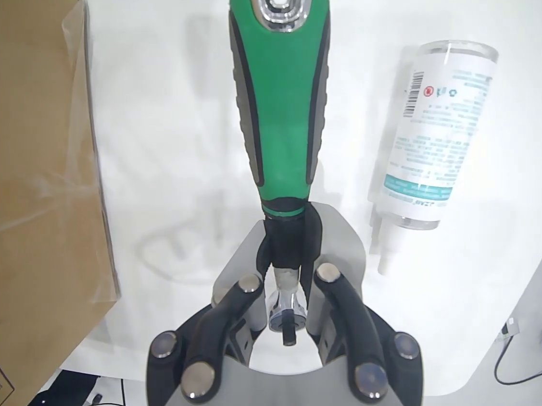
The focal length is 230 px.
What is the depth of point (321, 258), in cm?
9.3
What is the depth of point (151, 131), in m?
0.152
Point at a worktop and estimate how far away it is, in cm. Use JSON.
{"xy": [163, 101], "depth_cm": 14.4}
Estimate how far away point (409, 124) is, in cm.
12.3
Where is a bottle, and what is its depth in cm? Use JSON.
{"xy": [437, 135], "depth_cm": 11.6}
